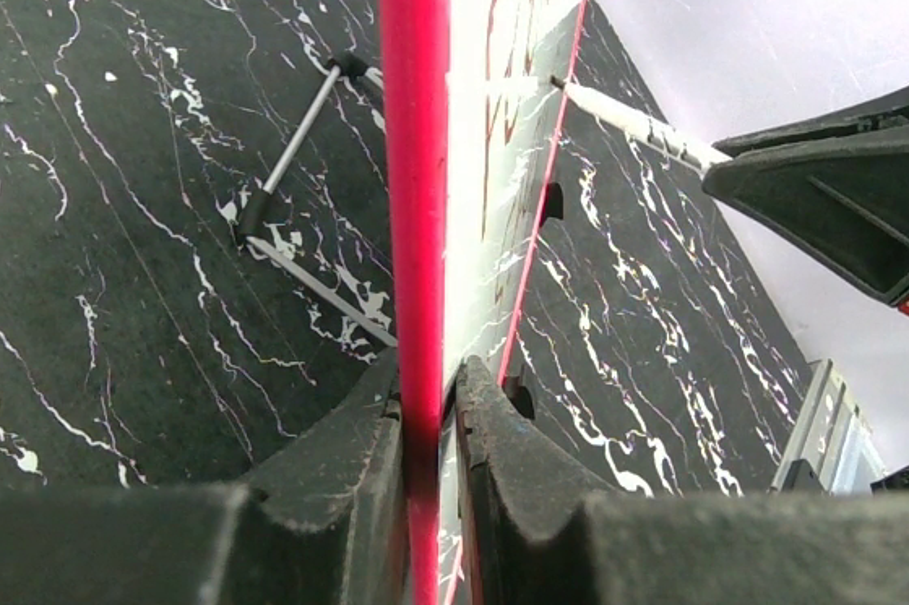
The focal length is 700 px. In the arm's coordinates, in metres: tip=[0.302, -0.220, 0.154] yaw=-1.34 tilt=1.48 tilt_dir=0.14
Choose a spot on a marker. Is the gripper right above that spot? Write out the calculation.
Marker: pixel (653, 132)
Where the gripper would land: (158, 502)
Error right in the image ≈ 0.099 m
Error up in the image ≈ 0.126 m
Image right, in the arm's axes = (cos(yaw), sin(yaw)) = (cos(-1.34), sin(-1.34)) = (0.229, -0.973)
Image up, in the arm's axes = (-sin(yaw), cos(yaw)) = (0.973, 0.229)
Move = error right * image right + error up * image up = 0.099 * (0.229, -0.973) + 0.126 * (0.973, 0.229) = (0.145, -0.067) m
New position = tip + move = (0.302, -0.220) + (0.145, -0.067) = (0.447, -0.287) m
Distance to move = sqrt(0.145^2 + (-0.067)^2) = 0.160 m
Lined up (within 0.02 m)? 0.160 >= 0.02, so no
